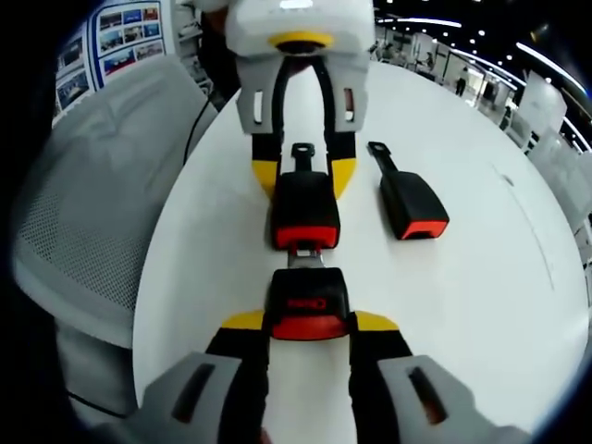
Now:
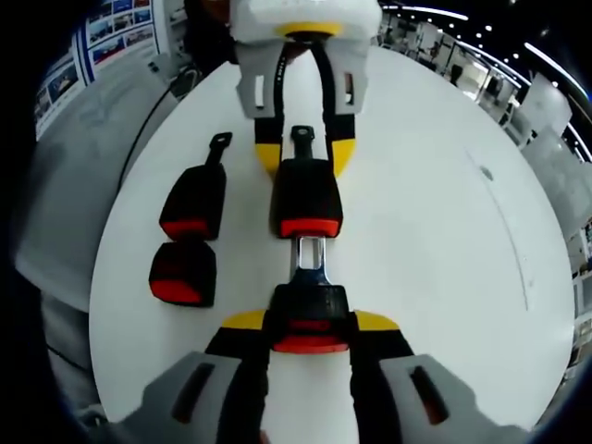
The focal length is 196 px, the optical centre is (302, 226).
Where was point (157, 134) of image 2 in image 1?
[207, 140]
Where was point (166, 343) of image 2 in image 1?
[289, 372]
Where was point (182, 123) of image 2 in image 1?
[237, 130]
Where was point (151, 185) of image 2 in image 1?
[221, 191]
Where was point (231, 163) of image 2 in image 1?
hidden
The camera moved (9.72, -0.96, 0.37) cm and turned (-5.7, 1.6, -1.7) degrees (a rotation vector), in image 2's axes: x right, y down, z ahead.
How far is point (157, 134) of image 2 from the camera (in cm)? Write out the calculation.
Same point in image 1: (207, 140)
Lens distortion: too large to triangulate
Estimated depth ~ 24.5 cm
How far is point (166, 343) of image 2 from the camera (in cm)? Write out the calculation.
Same point in image 1: (289, 372)
Lens distortion: too large to triangulate
Estimated depth ~ 11.0 cm
